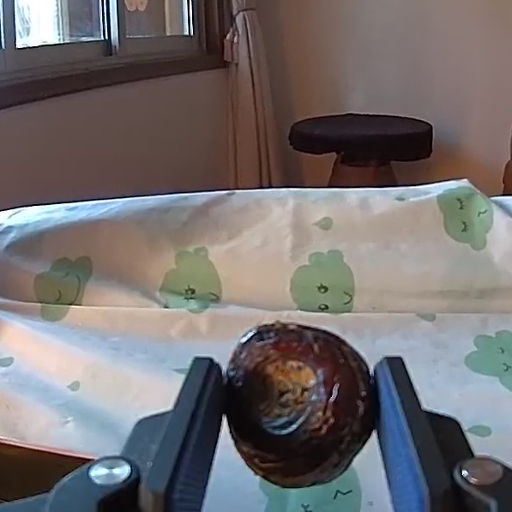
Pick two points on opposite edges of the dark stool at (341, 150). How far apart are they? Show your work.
Actual size ≈ 56.1 cm
Endpoints: (292, 150), (432, 150)
Apparent size = 432 - 292 = 140 px
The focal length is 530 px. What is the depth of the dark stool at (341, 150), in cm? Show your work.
Depth = focal length × actual size / apparent size = 530 × 56.1 / 140 = 212.4 cm
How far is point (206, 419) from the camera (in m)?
0.098
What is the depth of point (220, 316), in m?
0.332
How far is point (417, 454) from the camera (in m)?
0.081
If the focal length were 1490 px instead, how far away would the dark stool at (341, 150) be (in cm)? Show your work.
Depth = focal length × actual size / apparent size = 1490 × 56.1 / 140 = 597.1 cm
